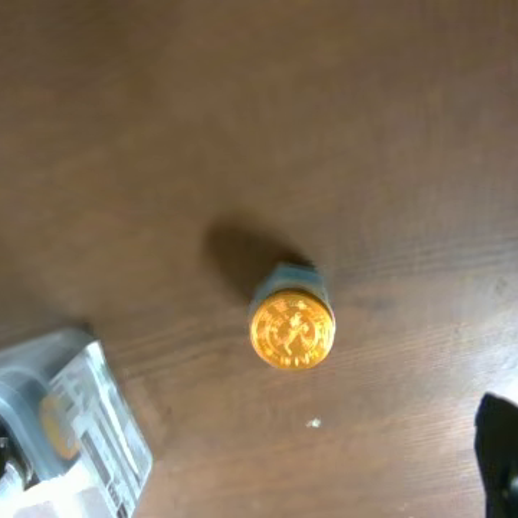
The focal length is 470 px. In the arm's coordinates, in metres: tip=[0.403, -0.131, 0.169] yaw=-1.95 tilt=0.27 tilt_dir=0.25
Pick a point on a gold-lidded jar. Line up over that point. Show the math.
Gold-lidded jar: pixel (292, 318)
Where the gripper would land: (269, 254)
Offset right in the image ~ 0.015 m
Offset up in the image ~ -0.020 m
Image right, in the arm's axes = (cos(yaw), sin(yaw)) = (cos(-1.95), sin(-1.95)) = (-0.370, -0.929)
Image up, in the arm's axes = (-sin(yaw), cos(yaw)) = (0.929, -0.370)
Move = offset right * image right + offset up * image up = 0.015 * (-0.370, -0.929) + (-0.020) * (0.929, -0.370) = (-0.024, -0.007) m
Target = tip + move = (0.403, -0.131) + (-0.024, -0.007) = (0.379, -0.138) m
Length of the move = sqrt((-0.024)**2 + (-0.007)**2) = 0.025 m
Lined up before the move (within 0.02 m)? 0.025 >= 0.02, so no
